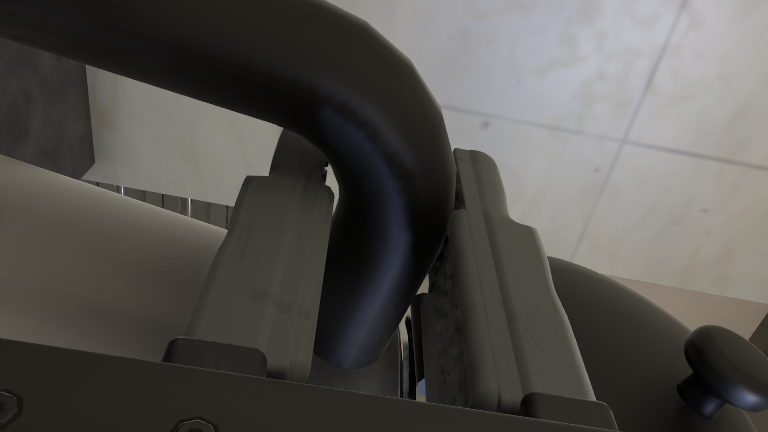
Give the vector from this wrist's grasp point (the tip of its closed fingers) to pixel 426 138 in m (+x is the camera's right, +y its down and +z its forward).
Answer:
(0.008, -0.007, -0.039)

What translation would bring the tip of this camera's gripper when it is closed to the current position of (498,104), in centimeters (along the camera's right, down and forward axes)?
(9.9, -8.9, 39.6)

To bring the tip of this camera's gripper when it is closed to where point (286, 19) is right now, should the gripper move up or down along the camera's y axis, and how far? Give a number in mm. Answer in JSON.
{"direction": "up", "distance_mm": 24}

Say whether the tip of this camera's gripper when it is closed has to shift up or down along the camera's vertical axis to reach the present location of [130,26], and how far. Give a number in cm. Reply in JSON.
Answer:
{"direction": "up", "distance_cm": 2.2}

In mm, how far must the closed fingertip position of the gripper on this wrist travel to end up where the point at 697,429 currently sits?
98

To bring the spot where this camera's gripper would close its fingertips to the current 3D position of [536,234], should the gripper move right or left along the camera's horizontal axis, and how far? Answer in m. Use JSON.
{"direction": "right", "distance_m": 0.030}

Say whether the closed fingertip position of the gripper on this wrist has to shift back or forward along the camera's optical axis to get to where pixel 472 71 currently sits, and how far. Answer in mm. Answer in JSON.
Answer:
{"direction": "forward", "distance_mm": 381}

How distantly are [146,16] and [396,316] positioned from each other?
0.251ft

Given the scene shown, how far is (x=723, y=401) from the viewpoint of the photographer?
160mm

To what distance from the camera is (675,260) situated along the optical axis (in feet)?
2.062

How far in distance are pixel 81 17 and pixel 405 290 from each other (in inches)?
3.02

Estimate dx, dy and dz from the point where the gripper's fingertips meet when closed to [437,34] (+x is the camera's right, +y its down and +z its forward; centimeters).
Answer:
(4.4, -14.0, 36.5)

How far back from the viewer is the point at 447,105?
553mm

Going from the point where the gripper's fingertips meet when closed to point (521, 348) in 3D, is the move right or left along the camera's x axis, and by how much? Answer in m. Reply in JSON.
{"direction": "right", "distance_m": 0.021}

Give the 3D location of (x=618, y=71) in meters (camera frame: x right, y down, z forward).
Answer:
(0.193, -0.119, 0.525)

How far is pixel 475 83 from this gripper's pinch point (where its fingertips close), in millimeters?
408

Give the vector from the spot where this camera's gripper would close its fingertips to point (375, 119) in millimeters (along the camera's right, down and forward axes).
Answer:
(-1, -9, -44)

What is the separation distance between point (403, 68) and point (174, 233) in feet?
0.252

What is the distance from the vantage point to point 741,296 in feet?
2.126

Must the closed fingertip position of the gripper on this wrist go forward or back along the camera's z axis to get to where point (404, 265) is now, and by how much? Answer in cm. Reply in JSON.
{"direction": "back", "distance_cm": 2.7}
